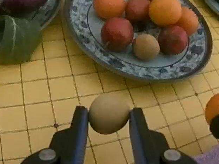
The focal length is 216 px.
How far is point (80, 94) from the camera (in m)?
0.187
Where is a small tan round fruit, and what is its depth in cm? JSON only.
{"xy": [109, 113], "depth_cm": 11.6}
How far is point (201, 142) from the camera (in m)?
0.177
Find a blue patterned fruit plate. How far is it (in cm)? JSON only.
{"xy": [80, 29], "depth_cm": 21.9}
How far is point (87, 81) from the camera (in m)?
0.197
